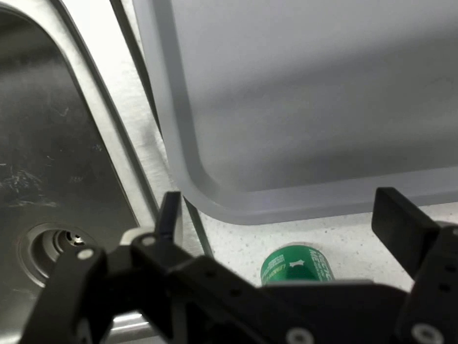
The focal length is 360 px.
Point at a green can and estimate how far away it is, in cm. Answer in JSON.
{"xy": [297, 262], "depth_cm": 26.9}
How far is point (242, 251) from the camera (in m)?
0.30
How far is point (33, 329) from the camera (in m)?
0.08
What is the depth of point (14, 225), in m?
0.46
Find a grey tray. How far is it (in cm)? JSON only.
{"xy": [334, 94], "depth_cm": 24.2}
